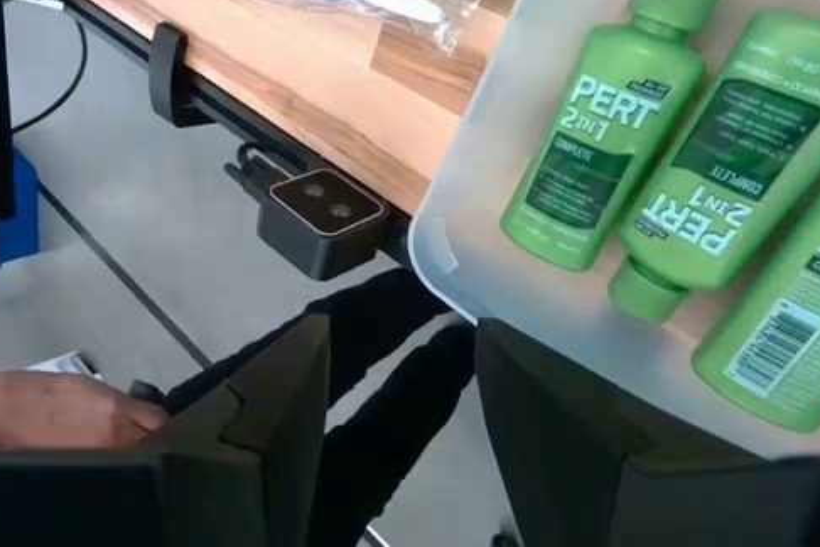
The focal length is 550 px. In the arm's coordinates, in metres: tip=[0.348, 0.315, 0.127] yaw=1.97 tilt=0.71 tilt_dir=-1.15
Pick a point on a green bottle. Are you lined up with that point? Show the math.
Green bottle: pixel (798, 346)
Going straight down, the gripper lands at: (593, 213)
Gap right in the image ≈ 0.062 m
Gap up in the image ≈ -0.027 m
Image right, in the arm's axes = (cos(yaw), sin(yaw)) = (cos(1.97), sin(1.97)) = (-0.389, 0.921)
Image up, in the arm's axes = (-sin(yaw), cos(yaw)) = (-0.921, -0.389)
Move = gap right · image right + gap up · image up = 0.062 · (-0.389, 0.921) + (-0.027) · (-0.921, -0.389) = (0.001, 0.068) m
Target = tip + move = (0.348, 0.315) + (0.001, 0.068) = (0.349, 0.383) m
Distance to move = √(0.001² + 0.068²) = 0.068 m
Lined up (within 0.02 m)? 0.068 ≥ 0.02, so no
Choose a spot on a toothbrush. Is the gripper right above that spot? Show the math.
Toothbrush: pixel (409, 5)
Going straight down, the gripper lands at: (593, 213)
Gap right in the image ≈ -0.091 m
Gap up in the image ≈ 0.067 m
Image right, in the arm's axes = (cos(yaw), sin(yaw)) = (cos(1.97), sin(1.97)) = (-0.389, 0.921)
Image up, in the arm's axes = (-sin(yaw), cos(yaw)) = (-0.921, -0.389)
Move = gap right · image right + gap up · image up = -0.091 · (-0.389, 0.921) + 0.067 · (-0.921, -0.389) = (-0.026, -0.110) m
Target = tip + move = (0.348, 0.315) + (-0.026, -0.110) = (0.322, 0.205) m
Distance to move = √((-0.026)² + (-0.110)²) = 0.113 m
Lined up (within 0.02 m)? 0.113 ≥ 0.02, so no
